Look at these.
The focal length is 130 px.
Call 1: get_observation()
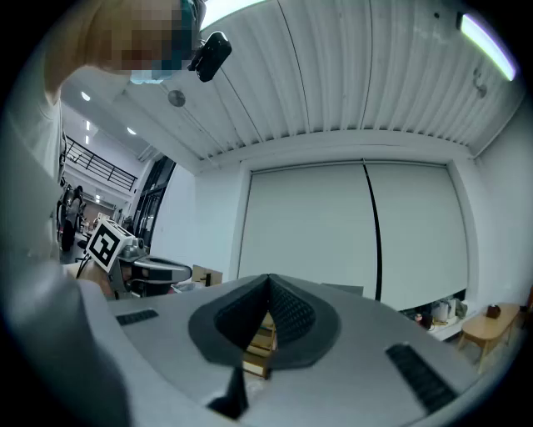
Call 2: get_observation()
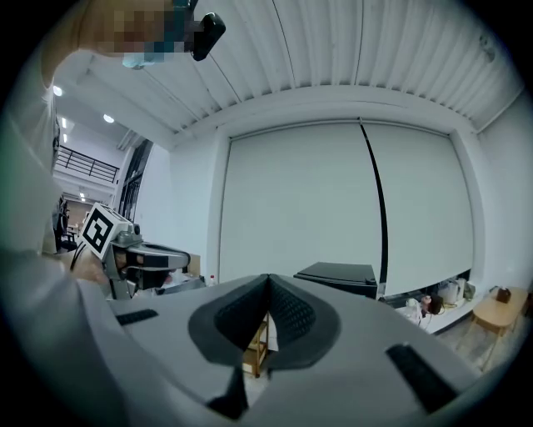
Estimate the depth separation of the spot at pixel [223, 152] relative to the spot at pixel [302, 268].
0.41 metres.
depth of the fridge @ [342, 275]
0.56 metres.
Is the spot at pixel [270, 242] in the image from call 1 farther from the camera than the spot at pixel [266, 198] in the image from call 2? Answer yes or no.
Yes.
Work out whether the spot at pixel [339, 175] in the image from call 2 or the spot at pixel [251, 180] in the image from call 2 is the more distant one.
The spot at pixel [251, 180] in the image from call 2.
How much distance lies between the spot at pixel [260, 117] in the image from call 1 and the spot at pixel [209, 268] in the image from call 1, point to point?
2.20 metres.
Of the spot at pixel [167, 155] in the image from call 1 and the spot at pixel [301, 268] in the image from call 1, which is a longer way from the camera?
The spot at pixel [167, 155] in the image from call 1.
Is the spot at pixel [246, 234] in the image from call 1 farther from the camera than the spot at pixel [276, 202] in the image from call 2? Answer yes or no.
Yes.
